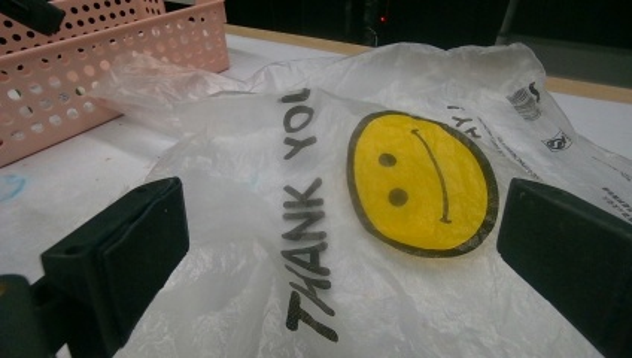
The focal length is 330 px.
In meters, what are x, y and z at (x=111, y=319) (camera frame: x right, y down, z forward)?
(-0.038, 0.026, 0.060)

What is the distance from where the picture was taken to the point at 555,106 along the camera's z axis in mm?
258

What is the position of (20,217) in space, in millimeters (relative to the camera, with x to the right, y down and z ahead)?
(-210, 27, 229)

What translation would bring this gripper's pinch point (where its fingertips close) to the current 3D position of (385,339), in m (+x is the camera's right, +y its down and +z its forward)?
(0.024, 0.068, 0.038)

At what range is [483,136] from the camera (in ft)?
0.875

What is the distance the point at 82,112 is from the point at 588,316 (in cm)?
38.0

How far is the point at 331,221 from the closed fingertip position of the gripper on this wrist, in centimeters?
9.6

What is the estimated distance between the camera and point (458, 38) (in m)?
1.587

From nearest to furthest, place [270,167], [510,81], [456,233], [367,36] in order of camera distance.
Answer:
[456,233], [270,167], [510,81], [367,36]

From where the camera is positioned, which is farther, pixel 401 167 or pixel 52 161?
pixel 52 161

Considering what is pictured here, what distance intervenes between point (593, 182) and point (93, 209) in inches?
13.72

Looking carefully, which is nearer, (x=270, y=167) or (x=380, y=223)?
(x=380, y=223)

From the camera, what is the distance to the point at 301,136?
0.259 meters

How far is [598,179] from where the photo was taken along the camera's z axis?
21.9cm

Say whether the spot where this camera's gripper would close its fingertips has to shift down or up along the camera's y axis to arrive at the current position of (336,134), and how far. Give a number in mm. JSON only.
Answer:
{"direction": "up", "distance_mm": 40}

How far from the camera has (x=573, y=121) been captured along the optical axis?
29.2 cm

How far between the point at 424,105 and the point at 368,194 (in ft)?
0.461

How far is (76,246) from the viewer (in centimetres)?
5.7

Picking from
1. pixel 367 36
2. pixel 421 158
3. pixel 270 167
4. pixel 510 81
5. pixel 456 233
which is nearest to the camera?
pixel 456 233

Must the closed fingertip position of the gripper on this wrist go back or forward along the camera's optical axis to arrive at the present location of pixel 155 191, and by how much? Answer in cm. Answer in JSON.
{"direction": "back", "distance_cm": 3.4}

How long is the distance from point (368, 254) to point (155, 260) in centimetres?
13.4

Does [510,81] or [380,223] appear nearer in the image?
[380,223]

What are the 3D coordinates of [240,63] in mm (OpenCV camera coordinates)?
(-101, -157, 439)

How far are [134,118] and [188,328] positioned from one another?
245mm

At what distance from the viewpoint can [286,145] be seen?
27.0 centimetres

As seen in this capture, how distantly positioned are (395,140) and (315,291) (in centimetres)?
11.4

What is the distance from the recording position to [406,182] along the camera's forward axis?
0.674 feet
